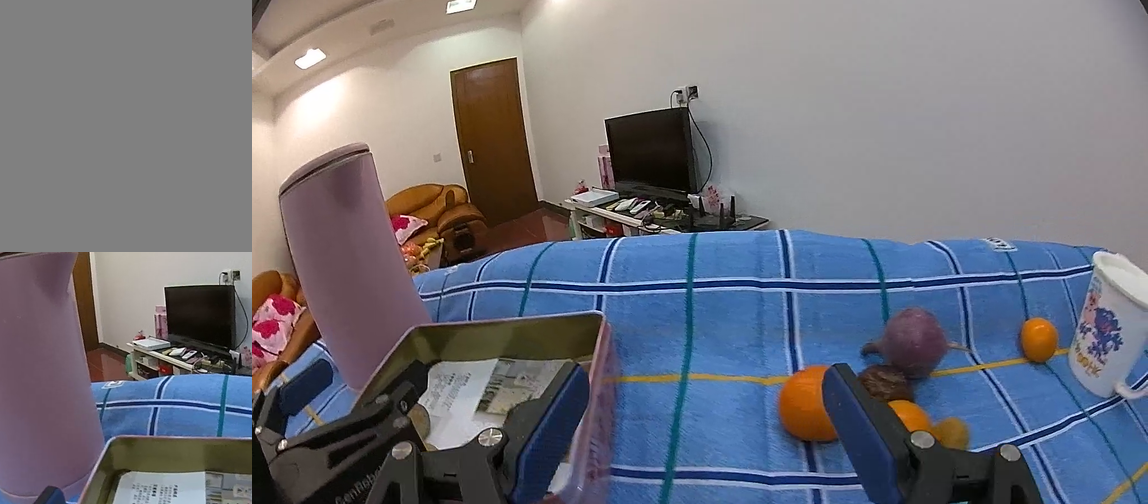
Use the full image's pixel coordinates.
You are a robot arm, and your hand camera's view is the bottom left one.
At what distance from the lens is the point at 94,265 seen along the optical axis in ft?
13.40

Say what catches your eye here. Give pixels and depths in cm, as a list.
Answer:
- tall lilac kettle [20,368]: 18.4 cm
- leaflet [168,500]: 19.7 cm

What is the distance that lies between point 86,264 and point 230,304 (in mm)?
3257

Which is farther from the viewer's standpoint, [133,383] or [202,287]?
[202,287]

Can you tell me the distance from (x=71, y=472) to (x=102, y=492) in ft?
0.13

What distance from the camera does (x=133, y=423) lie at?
0.986 ft

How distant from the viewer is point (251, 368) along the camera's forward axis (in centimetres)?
138.0

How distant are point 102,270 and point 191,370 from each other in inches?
113.24

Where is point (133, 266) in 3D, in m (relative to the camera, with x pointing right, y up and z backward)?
(0.049, 1.362, -2.878)

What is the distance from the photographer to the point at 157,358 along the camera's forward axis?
84.99 inches

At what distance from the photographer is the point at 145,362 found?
92.00 inches

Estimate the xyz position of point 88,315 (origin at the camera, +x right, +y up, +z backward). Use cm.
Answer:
(-66.2, 109.4, -429.3)

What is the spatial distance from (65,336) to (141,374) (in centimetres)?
225.9

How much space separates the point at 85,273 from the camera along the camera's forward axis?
4081mm

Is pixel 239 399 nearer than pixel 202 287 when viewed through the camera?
Yes

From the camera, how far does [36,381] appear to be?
0.19m

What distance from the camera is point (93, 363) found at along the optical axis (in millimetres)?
3697

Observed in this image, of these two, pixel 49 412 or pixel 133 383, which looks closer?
pixel 49 412
